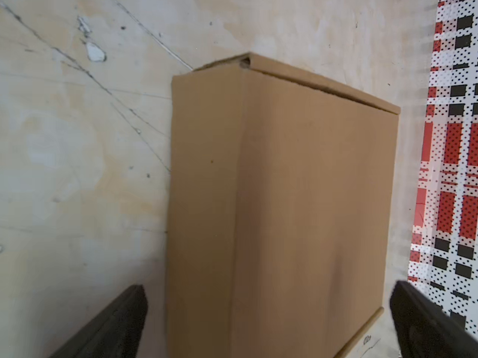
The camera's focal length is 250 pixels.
Centering the claw on the box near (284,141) means moving it 0.009m to the right and 0.047m up.
Along the tool axis, the box sits beyond the tool tip by 0.033m.
